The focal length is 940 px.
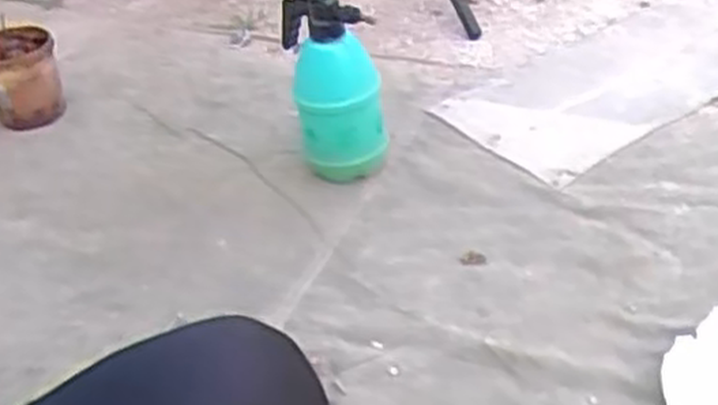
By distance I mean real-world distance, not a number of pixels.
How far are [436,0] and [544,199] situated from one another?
0.599 metres

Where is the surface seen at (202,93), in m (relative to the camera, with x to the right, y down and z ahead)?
(-0.273, -0.192, 1.676)

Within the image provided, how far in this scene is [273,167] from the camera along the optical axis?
1.431m

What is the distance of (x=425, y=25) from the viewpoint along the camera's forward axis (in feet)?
5.910

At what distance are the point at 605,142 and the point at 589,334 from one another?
15.56 inches

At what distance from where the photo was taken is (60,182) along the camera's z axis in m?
1.413

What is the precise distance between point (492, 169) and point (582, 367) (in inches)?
15.62

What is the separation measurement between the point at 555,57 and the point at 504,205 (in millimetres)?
421

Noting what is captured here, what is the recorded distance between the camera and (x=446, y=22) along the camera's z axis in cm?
175.6

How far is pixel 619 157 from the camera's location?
1.327 metres

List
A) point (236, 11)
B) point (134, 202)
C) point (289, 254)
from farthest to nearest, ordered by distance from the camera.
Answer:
1. point (236, 11)
2. point (134, 202)
3. point (289, 254)

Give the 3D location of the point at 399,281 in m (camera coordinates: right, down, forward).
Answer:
(0.053, 0.099, 1.200)

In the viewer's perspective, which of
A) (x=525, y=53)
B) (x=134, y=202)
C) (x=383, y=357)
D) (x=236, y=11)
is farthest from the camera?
(x=236, y=11)

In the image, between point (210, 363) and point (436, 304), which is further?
point (436, 304)

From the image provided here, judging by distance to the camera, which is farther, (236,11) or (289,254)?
(236,11)

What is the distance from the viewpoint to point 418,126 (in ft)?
4.713

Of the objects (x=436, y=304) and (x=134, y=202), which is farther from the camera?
(x=134, y=202)

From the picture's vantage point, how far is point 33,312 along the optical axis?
121.0cm

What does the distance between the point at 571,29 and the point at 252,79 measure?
0.570 metres

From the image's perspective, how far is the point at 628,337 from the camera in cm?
106.0

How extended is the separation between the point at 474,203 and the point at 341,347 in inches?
11.83

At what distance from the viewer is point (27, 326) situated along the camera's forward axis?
1.204m

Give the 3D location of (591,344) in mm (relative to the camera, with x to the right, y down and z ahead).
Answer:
(264, 160, 1061)
